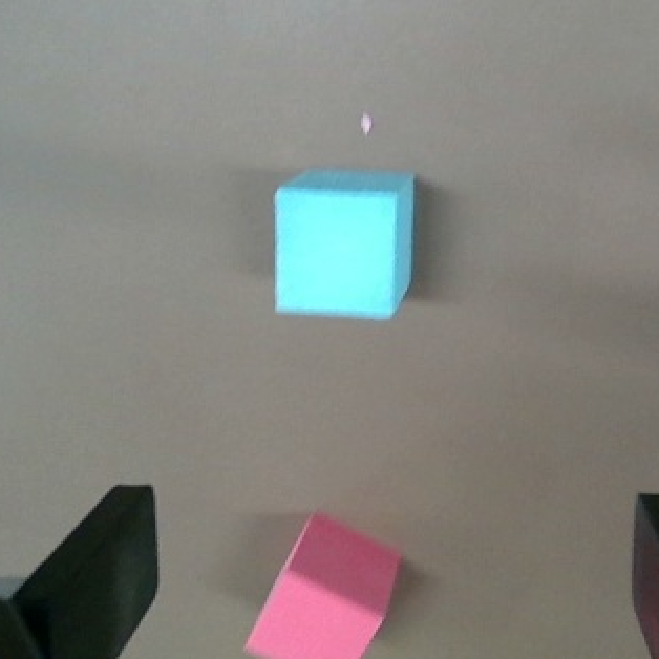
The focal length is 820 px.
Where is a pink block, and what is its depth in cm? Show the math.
Pixel: (317, 626)
Edge pixels: (277, 579), (376, 629)
Size in pixels = √((376 - 277)² + (629 - 579)²) = 111 px
Physical size ≈ 6.2 cm
Distance from the camera = focal length × physical size / size in pixels = 820 × 6.2 / 111 = 45.8 cm
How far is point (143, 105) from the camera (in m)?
0.447
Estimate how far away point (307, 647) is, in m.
0.460
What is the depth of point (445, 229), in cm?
44.9
